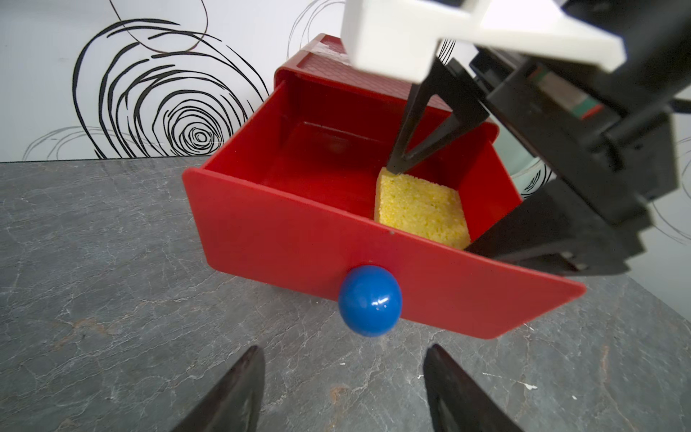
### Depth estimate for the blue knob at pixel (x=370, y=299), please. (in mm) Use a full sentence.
The distance between the lens and the blue knob at pixel (x=370, y=299) is 98 mm.

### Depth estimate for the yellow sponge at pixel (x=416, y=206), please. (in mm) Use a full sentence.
The distance between the lens and the yellow sponge at pixel (x=416, y=206) is 191 mm.

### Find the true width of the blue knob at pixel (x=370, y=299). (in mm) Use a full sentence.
In reality, the blue knob at pixel (x=370, y=299) is 27 mm wide.

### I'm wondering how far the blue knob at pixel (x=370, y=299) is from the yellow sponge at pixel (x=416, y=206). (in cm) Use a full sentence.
The actual distance between the yellow sponge at pixel (x=416, y=206) and the blue knob at pixel (x=370, y=299) is close to 11.2 cm.

